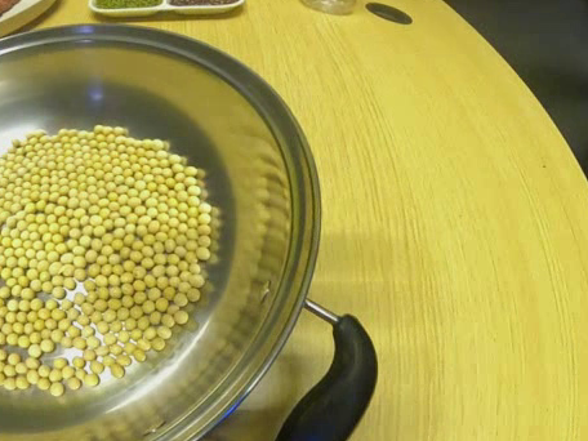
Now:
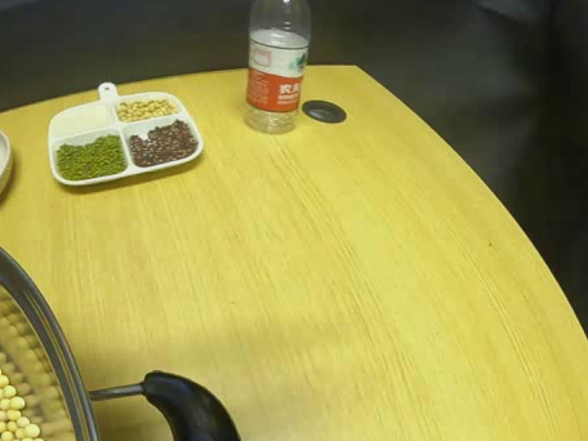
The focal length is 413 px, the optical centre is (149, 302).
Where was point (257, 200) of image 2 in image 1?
[286, 52]
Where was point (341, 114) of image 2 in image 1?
[406, 19]
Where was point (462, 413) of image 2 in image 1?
[469, 313]
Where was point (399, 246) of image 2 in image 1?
[432, 124]
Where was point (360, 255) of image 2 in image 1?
[384, 117]
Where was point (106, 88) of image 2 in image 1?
out of view
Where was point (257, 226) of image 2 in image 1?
[276, 69]
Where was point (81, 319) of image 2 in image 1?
hidden
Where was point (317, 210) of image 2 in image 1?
[349, 73]
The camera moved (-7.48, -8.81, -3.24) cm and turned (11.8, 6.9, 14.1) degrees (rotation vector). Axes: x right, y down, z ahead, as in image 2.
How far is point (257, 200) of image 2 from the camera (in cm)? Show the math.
Same point in image 1: (286, 52)
Lens distortion: too large to triangulate
Depth ~ 36.5 cm
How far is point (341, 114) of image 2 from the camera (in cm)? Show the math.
Same point in image 1: (406, 19)
Lens distortion: too large to triangulate
Depth ~ 42.8 cm
